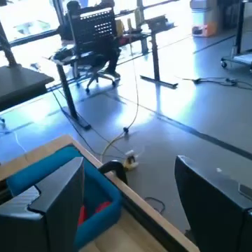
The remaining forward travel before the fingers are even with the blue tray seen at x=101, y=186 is 35.2 centimetres.
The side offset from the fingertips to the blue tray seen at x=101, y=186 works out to 3.2 centimetres left.
